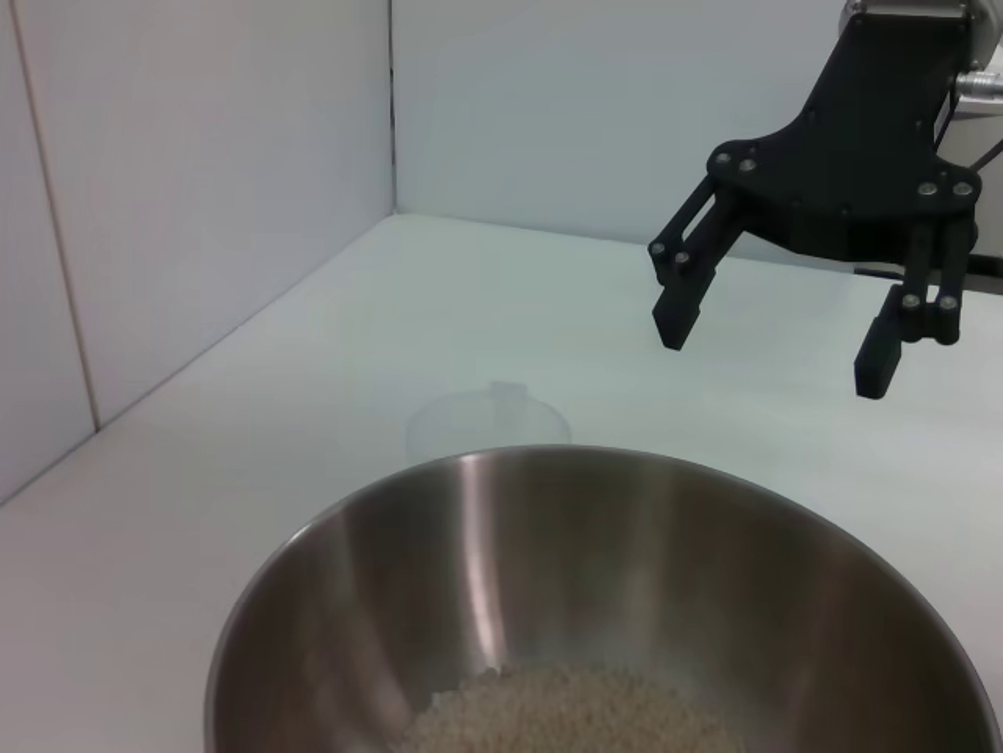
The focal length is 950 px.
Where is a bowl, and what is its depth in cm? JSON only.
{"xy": [627, 582], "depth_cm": 38.5}
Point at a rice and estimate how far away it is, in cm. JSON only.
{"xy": [564, 714], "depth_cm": 36.6}
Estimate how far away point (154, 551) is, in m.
0.45
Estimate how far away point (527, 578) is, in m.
0.39
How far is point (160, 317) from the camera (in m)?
0.57
